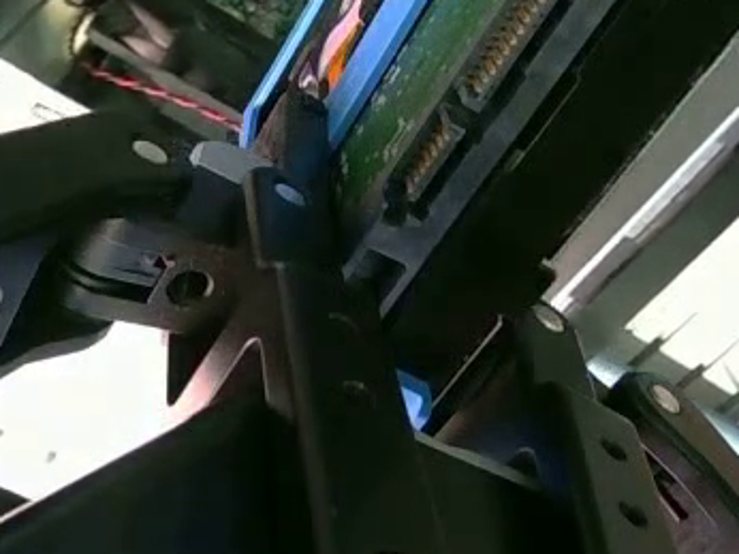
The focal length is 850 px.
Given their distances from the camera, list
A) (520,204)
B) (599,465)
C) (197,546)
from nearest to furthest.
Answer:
(197,546) → (599,465) → (520,204)

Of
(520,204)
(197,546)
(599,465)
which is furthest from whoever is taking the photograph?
(520,204)

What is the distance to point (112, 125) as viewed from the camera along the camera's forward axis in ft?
0.359

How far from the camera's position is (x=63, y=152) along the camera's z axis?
99mm

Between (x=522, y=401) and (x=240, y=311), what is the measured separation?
0.039 meters

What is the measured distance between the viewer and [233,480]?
77mm

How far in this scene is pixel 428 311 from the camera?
123 mm

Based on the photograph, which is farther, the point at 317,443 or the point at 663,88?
the point at 663,88

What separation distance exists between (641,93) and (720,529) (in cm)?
5.6

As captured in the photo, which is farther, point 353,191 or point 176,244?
point 353,191

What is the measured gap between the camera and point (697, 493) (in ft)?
0.374

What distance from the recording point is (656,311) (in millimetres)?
542

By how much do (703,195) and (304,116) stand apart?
0.634 feet

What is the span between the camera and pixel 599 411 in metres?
0.105

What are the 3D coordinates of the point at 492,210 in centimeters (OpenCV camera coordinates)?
(1.6, -0.9, 11.5)

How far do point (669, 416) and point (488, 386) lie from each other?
26 millimetres

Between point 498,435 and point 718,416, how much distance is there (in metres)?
0.508

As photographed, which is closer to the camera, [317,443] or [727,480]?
[317,443]

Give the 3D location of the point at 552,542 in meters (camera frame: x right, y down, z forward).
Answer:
(0.019, 0.028, 0.091)

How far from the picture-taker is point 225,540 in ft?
0.234

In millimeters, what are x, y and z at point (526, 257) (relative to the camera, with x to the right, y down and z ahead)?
(22, -3, 120)

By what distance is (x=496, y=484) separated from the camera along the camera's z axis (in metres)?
0.094
